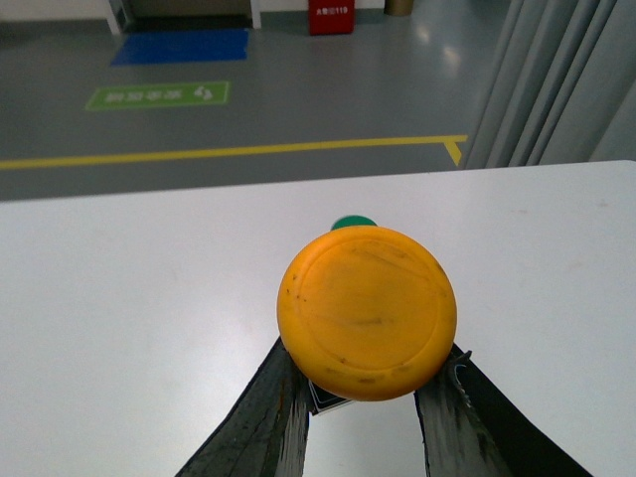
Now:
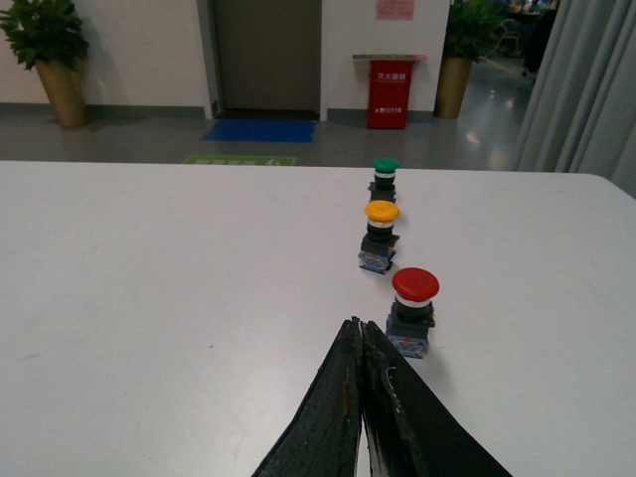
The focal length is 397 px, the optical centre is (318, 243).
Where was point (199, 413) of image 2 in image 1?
out of view
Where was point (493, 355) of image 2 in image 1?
out of view
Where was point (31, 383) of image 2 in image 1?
out of view
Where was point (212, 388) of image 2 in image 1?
out of view
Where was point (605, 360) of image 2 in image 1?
out of view
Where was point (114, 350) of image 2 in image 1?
out of view
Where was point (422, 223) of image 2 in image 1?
hidden
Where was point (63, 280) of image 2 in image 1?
out of view
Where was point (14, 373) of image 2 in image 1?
out of view
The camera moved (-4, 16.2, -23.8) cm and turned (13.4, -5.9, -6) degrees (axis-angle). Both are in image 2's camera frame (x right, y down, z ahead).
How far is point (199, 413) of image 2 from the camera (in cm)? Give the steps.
In image 1: out of view, so can't triangulate
Depth ≈ 30.9 cm
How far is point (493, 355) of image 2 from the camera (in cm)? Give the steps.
In image 1: out of view, so can't triangulate
Depth ≈ 35.6 cm
